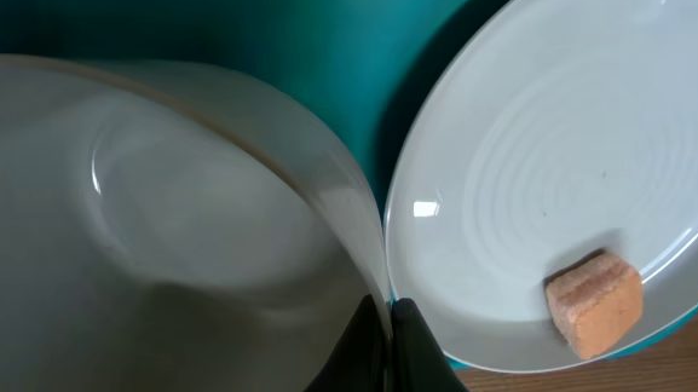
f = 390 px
1. For my lab report, what is the width of the orange cube @ column 593, row 302, in inches? Just the number.
1.7
2. Camera-to-orange cube @ column 593, row 302 range, in inches? Just the number.
6.7
